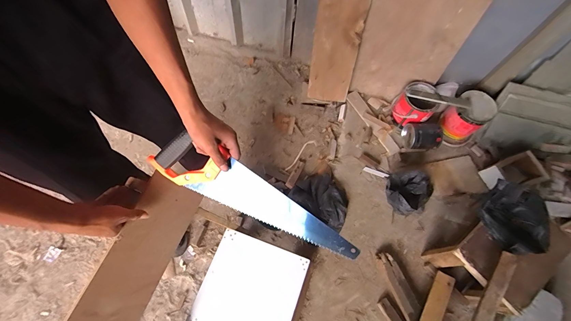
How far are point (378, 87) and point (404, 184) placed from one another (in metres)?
0.505

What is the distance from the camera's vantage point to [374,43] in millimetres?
1156

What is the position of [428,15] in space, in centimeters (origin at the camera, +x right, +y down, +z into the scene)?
(51.6, -52.4, 98.0)

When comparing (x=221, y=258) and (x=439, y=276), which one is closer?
(x=221, y=258)

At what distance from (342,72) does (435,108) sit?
411 mm

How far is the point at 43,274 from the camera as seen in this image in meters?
0.973

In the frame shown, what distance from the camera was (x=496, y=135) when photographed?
4.020 feet

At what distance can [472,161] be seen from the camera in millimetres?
1201

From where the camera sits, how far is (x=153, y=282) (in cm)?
62.8

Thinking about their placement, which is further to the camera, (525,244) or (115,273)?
(525,244)

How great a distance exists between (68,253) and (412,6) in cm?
155.3

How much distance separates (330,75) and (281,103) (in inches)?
10.26

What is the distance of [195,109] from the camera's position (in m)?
0.455

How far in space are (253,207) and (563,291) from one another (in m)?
1.327

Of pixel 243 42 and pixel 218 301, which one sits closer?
pixel 218 301

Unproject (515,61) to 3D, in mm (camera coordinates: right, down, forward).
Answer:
(937, -404, 1105)

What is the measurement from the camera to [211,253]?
3.355 feet

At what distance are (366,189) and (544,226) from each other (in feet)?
1.763

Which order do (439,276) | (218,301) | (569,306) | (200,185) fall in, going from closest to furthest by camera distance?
(200,185) < (218,301) < (439,276) < (569,306)

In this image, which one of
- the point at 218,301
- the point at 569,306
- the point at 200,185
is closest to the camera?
the point at 200,185

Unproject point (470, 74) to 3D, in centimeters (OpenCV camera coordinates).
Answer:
(85.1, -39.8, 124.8)

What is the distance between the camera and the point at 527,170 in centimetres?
108.1

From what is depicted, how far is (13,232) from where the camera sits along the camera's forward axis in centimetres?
100.1
